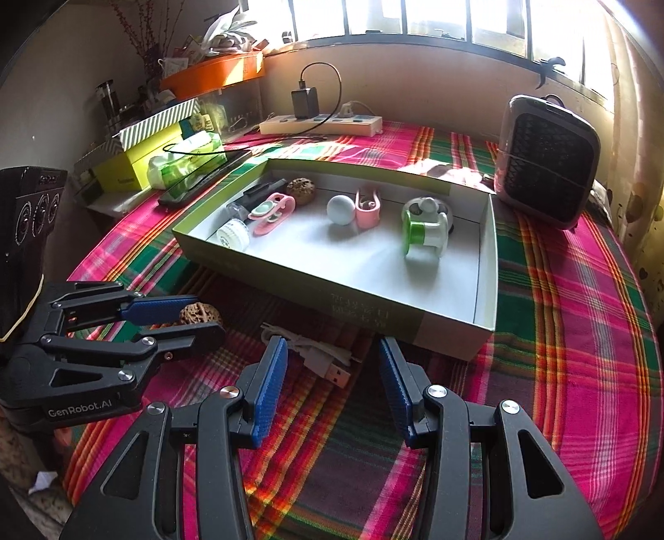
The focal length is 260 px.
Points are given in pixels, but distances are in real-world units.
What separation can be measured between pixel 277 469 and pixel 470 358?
0.12 m

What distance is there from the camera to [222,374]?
0.455ft

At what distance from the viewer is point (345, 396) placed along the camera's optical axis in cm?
12.6

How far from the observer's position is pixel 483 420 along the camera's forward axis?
6.2cm

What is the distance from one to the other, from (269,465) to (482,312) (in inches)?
5.74

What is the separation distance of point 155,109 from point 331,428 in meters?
0.78

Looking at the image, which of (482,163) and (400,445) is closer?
(400,445)

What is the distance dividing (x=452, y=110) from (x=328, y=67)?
1.001ft

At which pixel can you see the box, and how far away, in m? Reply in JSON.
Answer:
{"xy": [374, 308], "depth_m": 0.130}

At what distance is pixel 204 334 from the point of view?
129mm

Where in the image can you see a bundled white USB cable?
(316, 353)

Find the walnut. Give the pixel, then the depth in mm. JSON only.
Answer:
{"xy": [201, 314], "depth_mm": 140}

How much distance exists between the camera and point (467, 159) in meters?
0.32

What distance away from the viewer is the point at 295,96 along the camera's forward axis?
408 millimetres

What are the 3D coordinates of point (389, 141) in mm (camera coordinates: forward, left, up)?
(376, -99, 229)

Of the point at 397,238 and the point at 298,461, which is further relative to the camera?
the point at 397,238

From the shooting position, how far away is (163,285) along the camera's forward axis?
19.5 cm

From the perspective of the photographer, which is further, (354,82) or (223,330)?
(354,82)

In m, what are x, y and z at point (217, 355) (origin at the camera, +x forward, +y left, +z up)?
(0.148, 0.072, -0.049)

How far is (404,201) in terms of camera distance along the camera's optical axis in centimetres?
23.3
